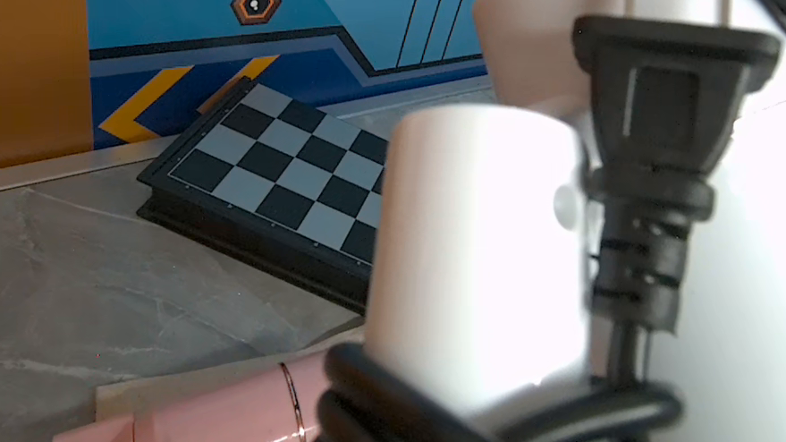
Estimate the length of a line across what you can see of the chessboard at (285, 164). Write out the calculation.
True size ≈ 15.4 cm
Endpoints: (243, 260), (311, 106)
Size in the image = √((311 − 243)² + (260 − 106)²) = 168 px
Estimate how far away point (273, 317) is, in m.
0.448
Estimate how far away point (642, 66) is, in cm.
8.4
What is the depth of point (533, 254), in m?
0.077
